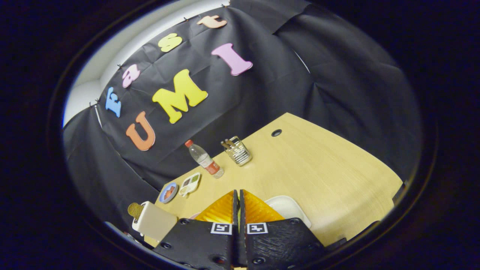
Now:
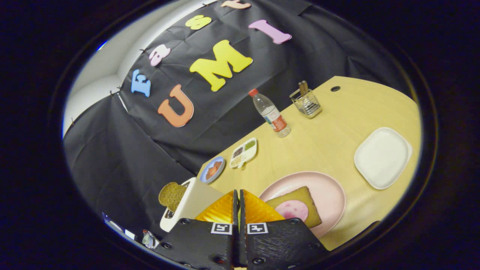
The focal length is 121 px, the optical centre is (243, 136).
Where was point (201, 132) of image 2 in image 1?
[161, 158]
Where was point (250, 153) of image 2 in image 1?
[193, 186]
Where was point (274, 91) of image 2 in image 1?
[224, 128]
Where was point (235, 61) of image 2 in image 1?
[191, 95]
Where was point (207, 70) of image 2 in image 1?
[167, 102]
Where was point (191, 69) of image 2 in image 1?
[153, 99]
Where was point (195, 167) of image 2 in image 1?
[159, 185]
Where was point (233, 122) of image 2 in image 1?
[187, 152]
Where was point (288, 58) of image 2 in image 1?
[243, 92]
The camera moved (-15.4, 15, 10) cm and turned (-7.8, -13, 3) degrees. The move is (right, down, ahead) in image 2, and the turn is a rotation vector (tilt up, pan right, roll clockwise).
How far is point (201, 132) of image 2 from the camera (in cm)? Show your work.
In image 1: (161, 158)
Lens distortion: too large to triangulate
Depth by eye ~ 89.0 cm
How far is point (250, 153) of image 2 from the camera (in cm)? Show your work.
In image 1: (193, 186)
Lens distortion: too large to triangulate
Depth by eye ~ 54.2 cm
